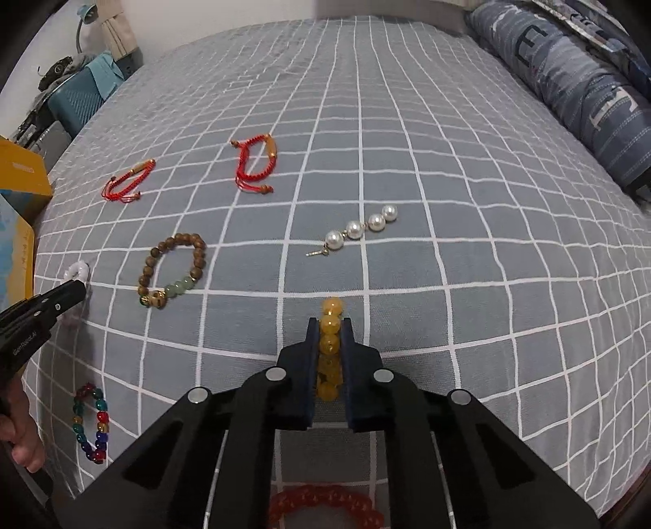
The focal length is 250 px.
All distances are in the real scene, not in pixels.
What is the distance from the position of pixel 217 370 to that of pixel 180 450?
0.094 metres

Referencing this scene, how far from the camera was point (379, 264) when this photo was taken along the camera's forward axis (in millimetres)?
154

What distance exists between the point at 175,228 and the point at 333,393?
0.567 feet

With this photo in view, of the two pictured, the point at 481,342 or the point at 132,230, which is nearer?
the point at 481,342

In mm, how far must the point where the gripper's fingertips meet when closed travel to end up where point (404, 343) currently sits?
39

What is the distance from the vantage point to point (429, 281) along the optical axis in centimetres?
14.7

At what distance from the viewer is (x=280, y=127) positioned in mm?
253

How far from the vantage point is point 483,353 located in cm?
12.4

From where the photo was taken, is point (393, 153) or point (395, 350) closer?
point (395, 350)

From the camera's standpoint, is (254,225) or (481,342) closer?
(481,342)

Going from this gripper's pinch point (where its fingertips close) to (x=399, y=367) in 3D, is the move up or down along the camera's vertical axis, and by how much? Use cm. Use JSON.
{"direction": "down", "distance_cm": 1.9}

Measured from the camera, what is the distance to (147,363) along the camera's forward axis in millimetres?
124

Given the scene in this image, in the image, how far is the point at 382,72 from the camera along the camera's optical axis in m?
0.374

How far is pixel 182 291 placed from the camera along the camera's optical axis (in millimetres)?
145

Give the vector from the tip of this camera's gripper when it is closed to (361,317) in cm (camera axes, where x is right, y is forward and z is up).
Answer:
(1.5, 0.9, 0.7)

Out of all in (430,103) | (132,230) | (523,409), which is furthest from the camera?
(430,103)

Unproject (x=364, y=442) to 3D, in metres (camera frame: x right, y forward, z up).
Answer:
(0.017, 0.106, -0.092)

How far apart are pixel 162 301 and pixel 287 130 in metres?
0.216

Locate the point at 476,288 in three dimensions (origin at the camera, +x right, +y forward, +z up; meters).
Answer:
(0.093, 0.143, -0.015)

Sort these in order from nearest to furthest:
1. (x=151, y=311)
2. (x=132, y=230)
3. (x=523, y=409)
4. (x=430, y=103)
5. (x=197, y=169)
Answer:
(x=523, y=409)
(x=151, y=311)
(x=132, y=230)
(x=197, y=169)
(x=430, y=103)

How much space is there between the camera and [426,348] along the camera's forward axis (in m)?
0.128

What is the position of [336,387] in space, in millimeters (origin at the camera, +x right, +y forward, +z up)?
(2, 111, -59)

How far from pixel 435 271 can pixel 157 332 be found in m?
0.188

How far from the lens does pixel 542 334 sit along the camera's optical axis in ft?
0.410

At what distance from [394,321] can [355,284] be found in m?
0.032

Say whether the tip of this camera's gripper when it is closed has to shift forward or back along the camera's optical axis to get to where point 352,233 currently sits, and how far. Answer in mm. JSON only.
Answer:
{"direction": "forward", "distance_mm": 34}

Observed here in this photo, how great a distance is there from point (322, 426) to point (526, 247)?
0.195 meters
